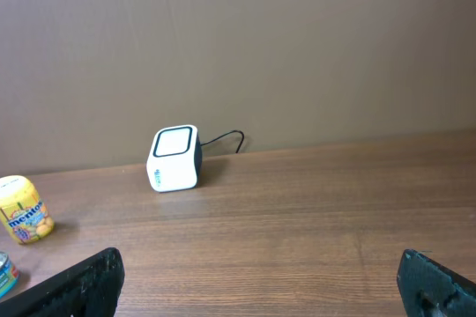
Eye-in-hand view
Does the small tin can seen at (0, 273) fail to be farther from the camera than the white barcode scanner seen at (176, 155)?
yes
If some code reports x(the white barcode scanner seen at (176, 155)) > x(the small tin can seen at (0, 273)) for this photo, which way across the image, right or left, does its x-axis run?
right
Which of the small tin can seen at (0, 273) or the white barcode scanner seen at (176, 155) survives longer if the picture is cropped downward from its top?
the small tin can
If the robot exchanged the positions of the white barcode scanner seen at (176, 155) and the small tin can seen at (0, 273), would the small tin can seen at (0, 273) appear on the right or left of the white barcode scanner seen at (176, 155)?
right
If the small tin can seen at (0, 273) is ranked as more distant from the camera than the white barcode scanner seen at (176, 155), is that ranking wrong or correct?
wrong
